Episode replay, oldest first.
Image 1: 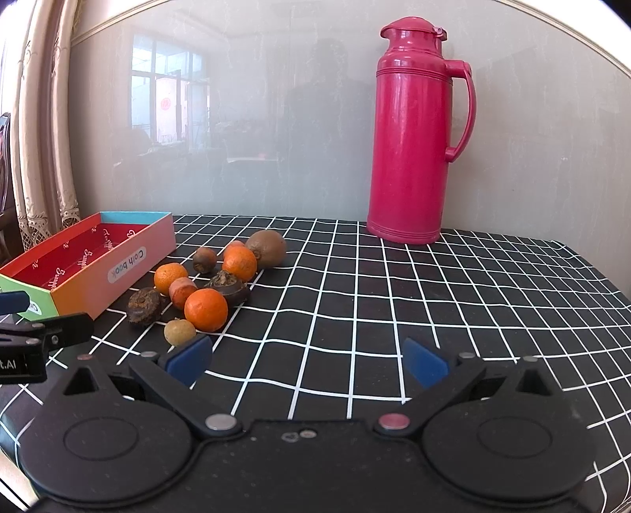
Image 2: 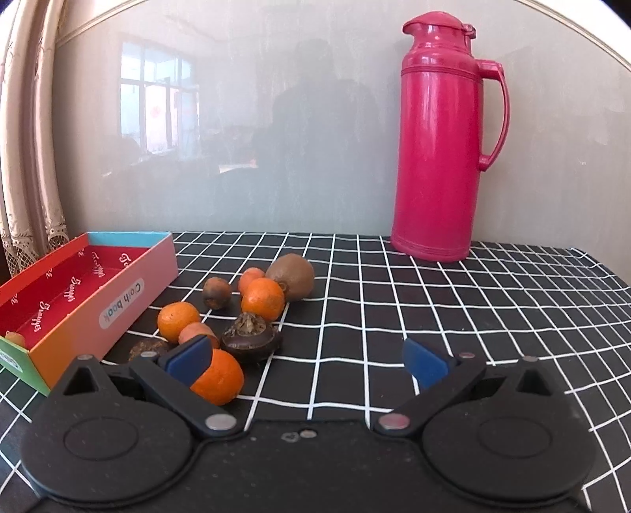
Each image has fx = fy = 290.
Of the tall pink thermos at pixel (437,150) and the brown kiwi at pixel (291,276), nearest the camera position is the brown kiwi.
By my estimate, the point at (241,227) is 54.7 cm from the camera.
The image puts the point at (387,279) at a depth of 35.3 cm.
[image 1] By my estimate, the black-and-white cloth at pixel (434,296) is 31.4 cm from the camera.
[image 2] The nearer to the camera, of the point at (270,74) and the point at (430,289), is the point at (430,289).
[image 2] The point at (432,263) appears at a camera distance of 39.3 cm.
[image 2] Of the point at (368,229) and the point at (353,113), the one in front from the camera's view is the point at (353,113).
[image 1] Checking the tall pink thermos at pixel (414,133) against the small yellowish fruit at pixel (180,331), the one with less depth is the small yellowish fruit.
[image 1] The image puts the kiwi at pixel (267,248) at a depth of 34.5 cm.
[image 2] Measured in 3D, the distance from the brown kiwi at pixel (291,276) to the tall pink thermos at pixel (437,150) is 26.3 cm.
